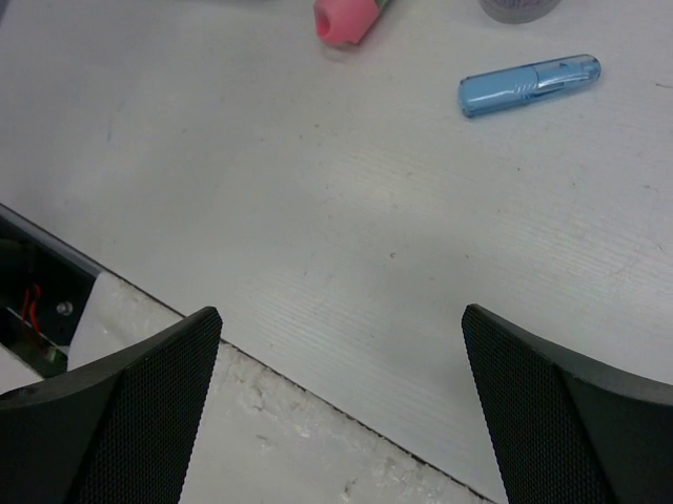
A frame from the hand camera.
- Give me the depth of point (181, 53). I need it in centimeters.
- Estimated at 39.2 centimeters.
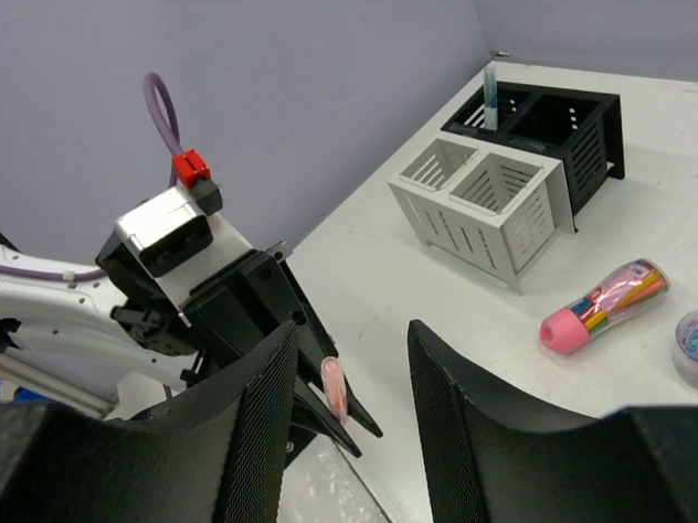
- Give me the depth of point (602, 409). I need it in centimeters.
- Estimated at 41.3 centimeters.
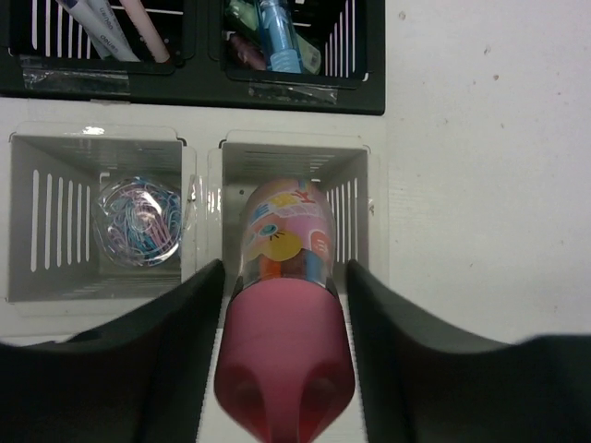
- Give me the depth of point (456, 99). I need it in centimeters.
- Estimated at 33.5 centimeters.
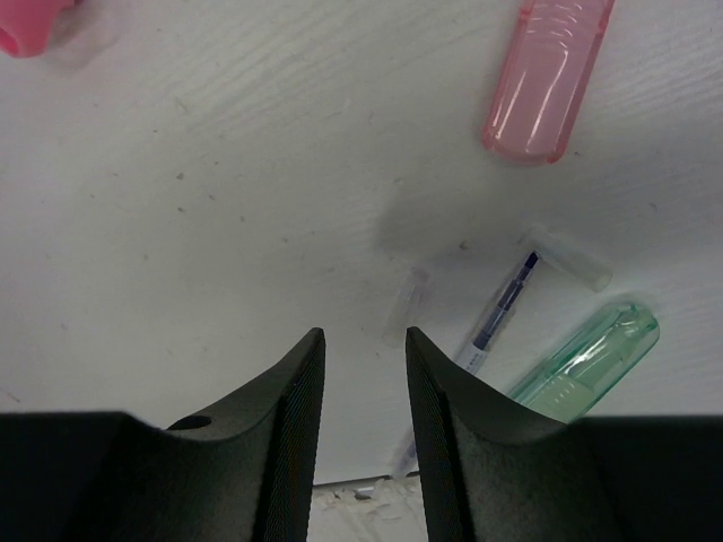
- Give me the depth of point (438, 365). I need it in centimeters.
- Estimated at 10.8 centimeters.
